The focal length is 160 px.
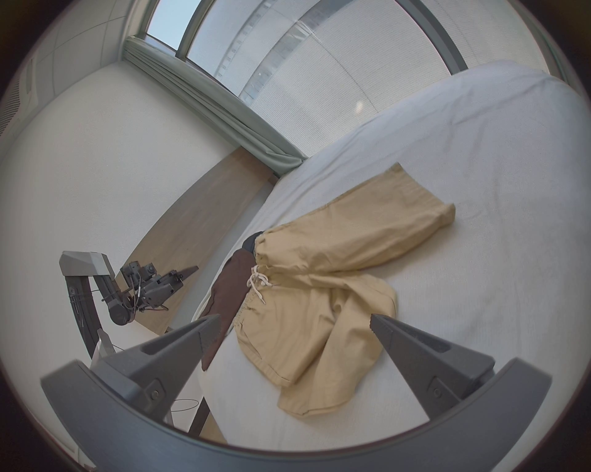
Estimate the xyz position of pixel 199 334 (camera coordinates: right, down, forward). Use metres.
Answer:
(-0.047, 0.049, 0.064)

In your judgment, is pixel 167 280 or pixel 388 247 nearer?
pixel 388 247

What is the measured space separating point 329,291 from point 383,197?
215 millimetres

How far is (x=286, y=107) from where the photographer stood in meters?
0.996

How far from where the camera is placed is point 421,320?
0.130 metres

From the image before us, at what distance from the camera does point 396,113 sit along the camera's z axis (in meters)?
0.538

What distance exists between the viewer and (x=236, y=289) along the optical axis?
47.2 centimetres

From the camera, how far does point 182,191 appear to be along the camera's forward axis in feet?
3.028

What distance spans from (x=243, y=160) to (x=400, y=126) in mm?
1172

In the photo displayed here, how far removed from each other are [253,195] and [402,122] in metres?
1.073

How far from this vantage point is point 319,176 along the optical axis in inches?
26.80

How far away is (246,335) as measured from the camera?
1.015ft

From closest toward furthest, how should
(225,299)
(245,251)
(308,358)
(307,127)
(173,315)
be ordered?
(308,358)
(225,299)
(245,251)
(173,315)
(307,127)

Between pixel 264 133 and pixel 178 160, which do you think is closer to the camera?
pixel 178 160

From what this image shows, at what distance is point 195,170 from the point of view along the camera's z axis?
1005mm

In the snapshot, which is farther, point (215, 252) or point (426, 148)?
point (215, 252)

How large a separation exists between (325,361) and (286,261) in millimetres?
207

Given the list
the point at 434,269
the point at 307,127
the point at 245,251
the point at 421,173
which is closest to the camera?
the point at 434,269

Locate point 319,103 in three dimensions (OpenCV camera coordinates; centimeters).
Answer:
(17.8, -94.1, 91.4)

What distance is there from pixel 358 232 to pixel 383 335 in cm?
22.4

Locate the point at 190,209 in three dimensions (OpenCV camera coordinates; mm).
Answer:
(-665, -179, 912)

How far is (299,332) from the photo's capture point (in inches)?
9.30

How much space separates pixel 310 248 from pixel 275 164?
1127mm
